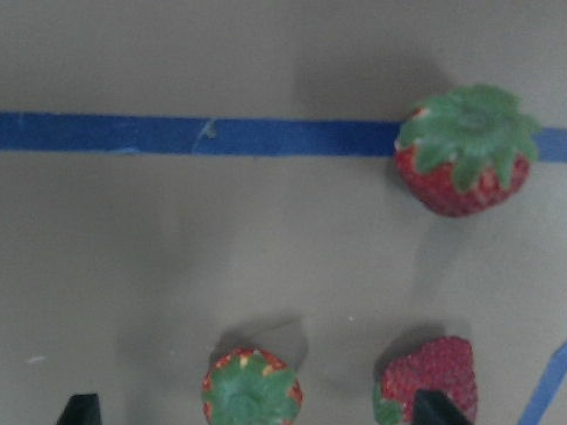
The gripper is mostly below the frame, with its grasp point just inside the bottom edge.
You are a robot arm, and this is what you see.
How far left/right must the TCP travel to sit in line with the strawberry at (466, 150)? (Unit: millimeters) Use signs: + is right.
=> 46
